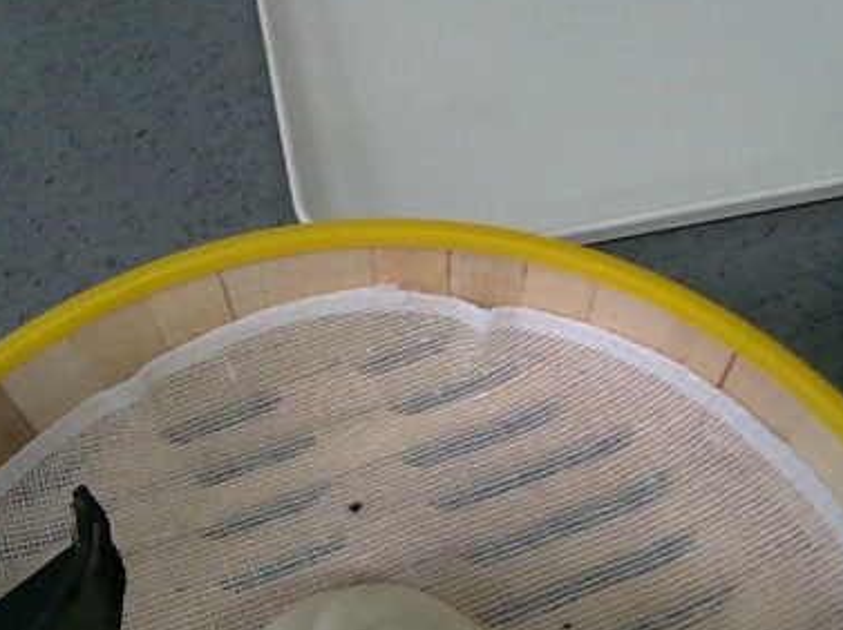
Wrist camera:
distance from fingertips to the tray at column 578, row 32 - 0.28 m
